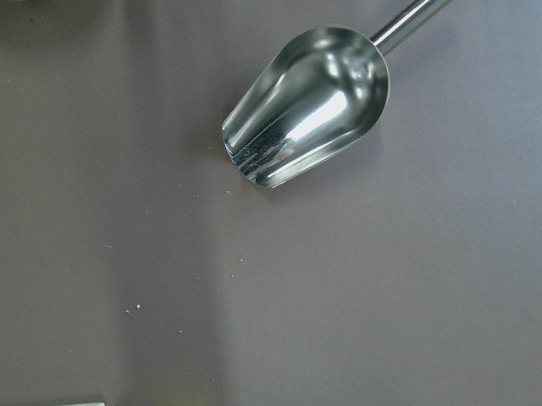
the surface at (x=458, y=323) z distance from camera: 35 cm
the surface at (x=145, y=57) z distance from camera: 35 cm
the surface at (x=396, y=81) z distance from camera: 35 cm
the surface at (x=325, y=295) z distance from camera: 35 cm
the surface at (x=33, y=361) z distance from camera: 36 cm
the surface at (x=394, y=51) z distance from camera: 35 cm
